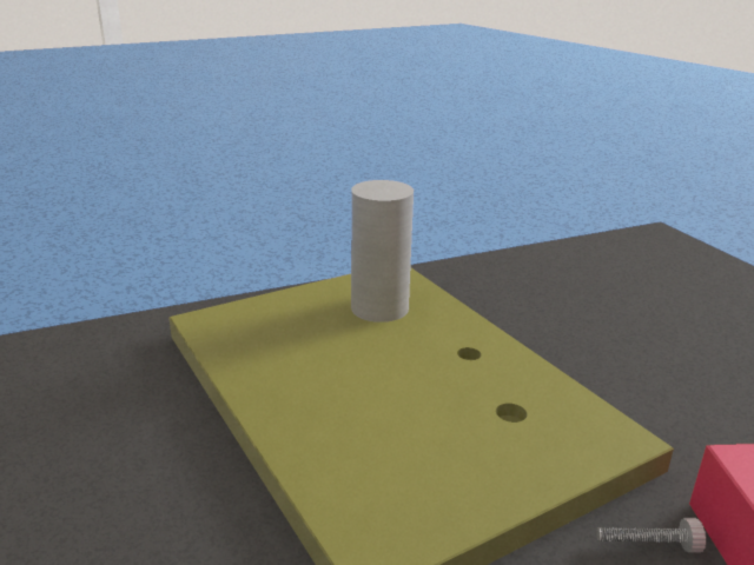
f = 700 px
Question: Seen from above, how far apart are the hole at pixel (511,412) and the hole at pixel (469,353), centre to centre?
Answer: 4.0 cm

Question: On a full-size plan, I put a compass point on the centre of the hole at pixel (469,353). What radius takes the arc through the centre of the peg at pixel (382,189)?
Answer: 5.3 cm

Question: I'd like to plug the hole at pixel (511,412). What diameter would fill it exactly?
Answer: 1.1 cm

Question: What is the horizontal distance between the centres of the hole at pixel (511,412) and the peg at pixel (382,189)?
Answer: 9.0 cm

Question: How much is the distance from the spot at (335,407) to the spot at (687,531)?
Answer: 12.0 cm

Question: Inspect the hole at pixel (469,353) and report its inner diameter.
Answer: 1.0 cm

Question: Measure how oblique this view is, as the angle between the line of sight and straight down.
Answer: 63 degrees

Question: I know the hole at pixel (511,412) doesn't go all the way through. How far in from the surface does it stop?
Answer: 0.6 cm

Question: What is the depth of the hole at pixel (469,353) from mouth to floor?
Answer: 0.6 cm

